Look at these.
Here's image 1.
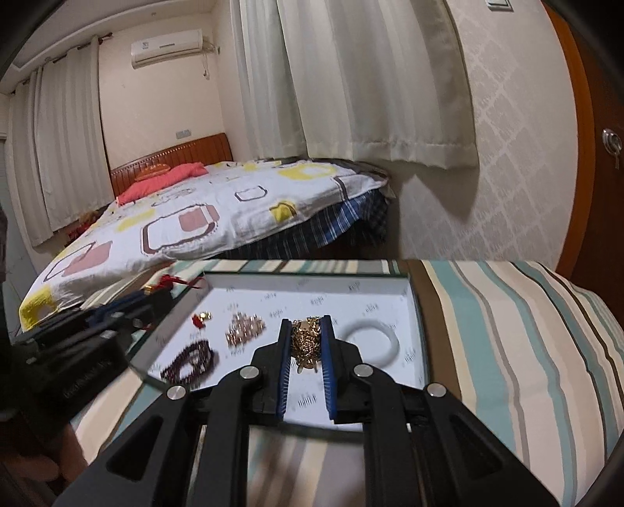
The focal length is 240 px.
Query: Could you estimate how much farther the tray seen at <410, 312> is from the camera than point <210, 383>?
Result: roughly 4.5 centimeters
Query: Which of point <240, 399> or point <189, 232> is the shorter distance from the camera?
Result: point <240, 399>
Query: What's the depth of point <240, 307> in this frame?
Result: roughly 34.1 centimeters
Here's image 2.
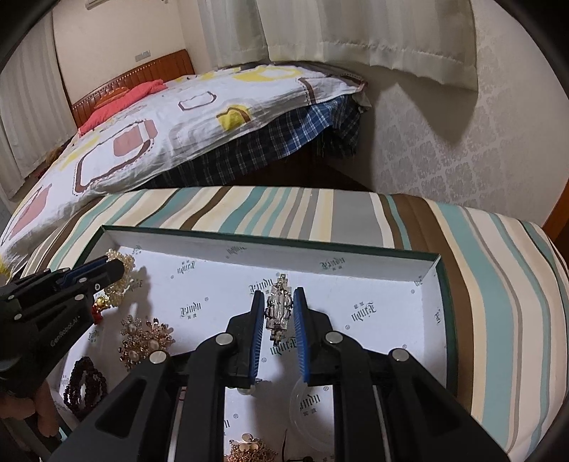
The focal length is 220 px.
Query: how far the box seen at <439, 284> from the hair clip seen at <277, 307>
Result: roughly 10.8 centimeters
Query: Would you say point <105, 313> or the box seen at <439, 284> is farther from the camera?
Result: point <105, 313>
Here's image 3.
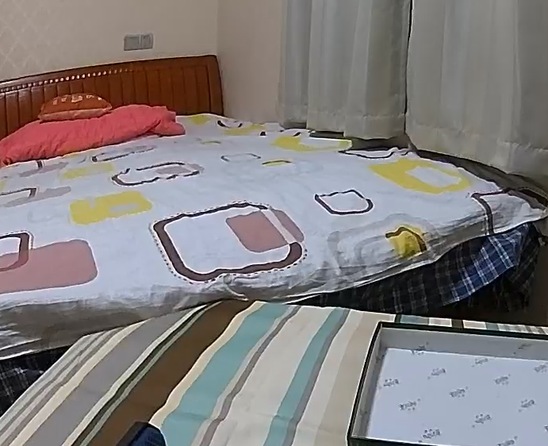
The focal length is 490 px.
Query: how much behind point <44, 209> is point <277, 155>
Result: roughly 47.1 centimeters
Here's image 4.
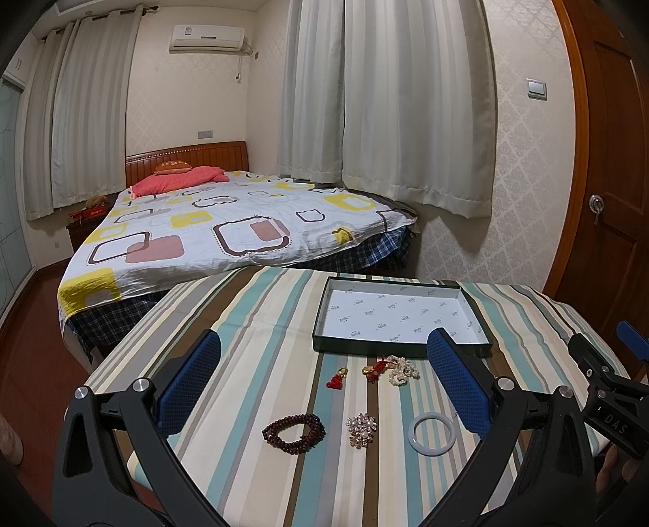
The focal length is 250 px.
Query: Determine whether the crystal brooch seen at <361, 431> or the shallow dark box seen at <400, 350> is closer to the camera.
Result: the crystal brooch
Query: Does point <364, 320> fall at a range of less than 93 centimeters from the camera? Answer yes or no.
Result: yes
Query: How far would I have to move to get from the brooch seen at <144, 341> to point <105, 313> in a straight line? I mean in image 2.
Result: roughly 7.8 centimeters
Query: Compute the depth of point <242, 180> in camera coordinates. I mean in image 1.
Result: roughly 99.3 centimeters
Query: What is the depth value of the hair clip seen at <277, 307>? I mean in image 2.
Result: roughly 12.2 centimeters
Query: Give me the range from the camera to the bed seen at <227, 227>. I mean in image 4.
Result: roughly 83.7 centimeters
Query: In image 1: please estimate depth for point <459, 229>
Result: roughly 69.7 centimeters
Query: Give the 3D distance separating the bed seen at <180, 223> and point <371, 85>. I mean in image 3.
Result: roughly 83.9 centimeters
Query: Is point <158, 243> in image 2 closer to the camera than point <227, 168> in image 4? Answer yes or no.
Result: yes
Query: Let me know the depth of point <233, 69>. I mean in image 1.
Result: roughly 162.0 centimeters
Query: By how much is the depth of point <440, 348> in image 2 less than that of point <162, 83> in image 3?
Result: 257.6 centimeters
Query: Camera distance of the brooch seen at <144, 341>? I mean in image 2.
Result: roughly 12.8 centimeters
